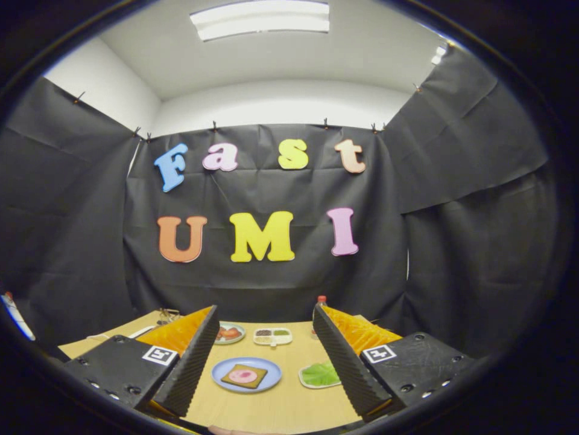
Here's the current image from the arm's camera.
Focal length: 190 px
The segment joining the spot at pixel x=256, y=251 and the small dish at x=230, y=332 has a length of 52.8cm.
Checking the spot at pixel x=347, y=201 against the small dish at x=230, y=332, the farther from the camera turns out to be the spot at pixel x=347, y=201.
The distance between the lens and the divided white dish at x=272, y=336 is 66.2cm.
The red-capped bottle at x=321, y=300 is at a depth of 68.1cm.
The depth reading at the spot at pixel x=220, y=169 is 112.5cm.
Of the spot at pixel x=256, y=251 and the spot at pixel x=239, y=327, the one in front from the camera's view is the spot at pixel x=239, y=327.
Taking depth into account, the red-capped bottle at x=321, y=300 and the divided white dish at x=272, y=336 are 27.8cm apart.
